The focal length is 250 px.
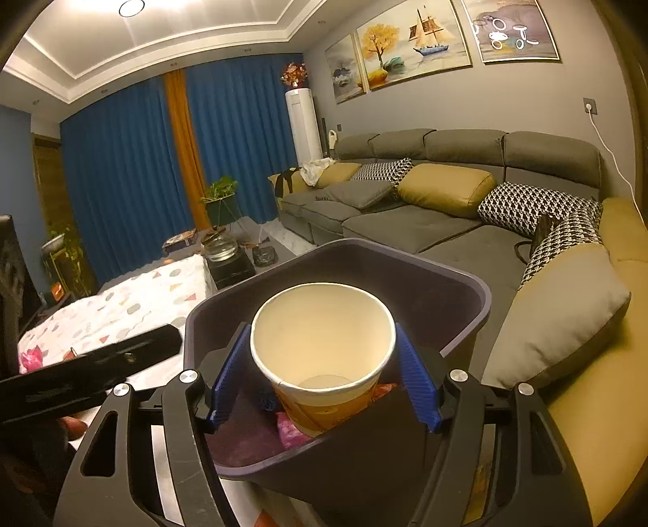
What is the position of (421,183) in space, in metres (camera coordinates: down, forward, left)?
(-0.521, 1.449, -0.630)

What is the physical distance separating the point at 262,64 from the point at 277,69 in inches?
9.13

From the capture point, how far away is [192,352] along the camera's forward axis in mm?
194

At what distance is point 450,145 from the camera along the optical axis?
4.627 ft

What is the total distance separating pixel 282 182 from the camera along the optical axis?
8.637ft

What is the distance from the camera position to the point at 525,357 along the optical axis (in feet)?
0.837

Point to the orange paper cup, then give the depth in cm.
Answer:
(324, 345), 14.6 cm

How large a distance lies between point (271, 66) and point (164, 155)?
1.898m

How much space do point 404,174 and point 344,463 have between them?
5.964ft

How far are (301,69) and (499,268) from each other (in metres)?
3.371

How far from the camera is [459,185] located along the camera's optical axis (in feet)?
3.999

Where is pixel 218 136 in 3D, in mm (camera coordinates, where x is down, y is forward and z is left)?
(-1648, 2713, 1338)

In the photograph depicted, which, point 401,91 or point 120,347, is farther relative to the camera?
point 401,91

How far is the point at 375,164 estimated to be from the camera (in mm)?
2007

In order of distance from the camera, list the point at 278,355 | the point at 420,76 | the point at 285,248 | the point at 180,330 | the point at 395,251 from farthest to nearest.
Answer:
the point at 420,76 > the point at 285,248 > the point at 180,330 > the point at 395,251 > the point at 278,355

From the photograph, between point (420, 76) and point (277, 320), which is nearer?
point (277, 320)

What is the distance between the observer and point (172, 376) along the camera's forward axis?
225 millimetres

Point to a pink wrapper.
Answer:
[290, 431]

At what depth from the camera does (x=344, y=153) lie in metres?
2.579
